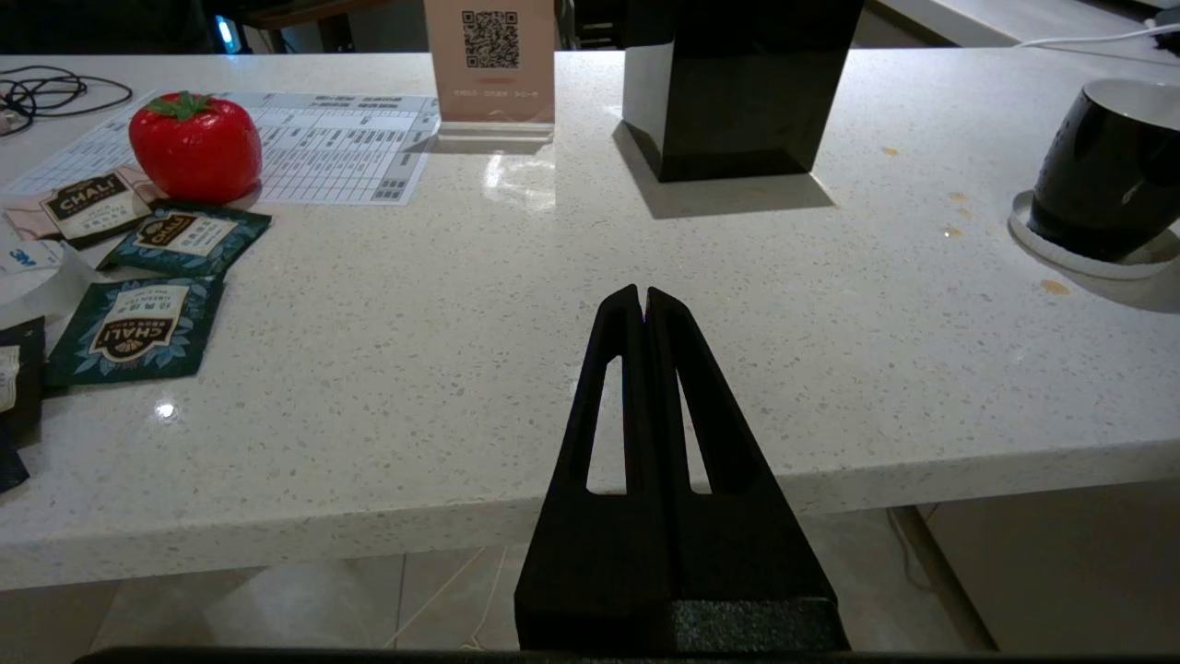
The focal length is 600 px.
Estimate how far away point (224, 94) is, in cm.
60.4
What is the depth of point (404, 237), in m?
0.421
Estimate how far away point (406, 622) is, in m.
1.078
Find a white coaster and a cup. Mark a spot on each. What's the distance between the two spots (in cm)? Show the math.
White coaster: at (1042, 243), depth ≈ 42.2 cm
Cup: at (1106, 175), depth ≈ 37.5 cm
Gap in the image plane ≈ 3.6 cm
Depth gap = 42.2 − 37.5 = 4.7 cm
Distance = √(gap in the image plane² + depth gap²) = √(3.6² + 4.7²) = 5.9 cm
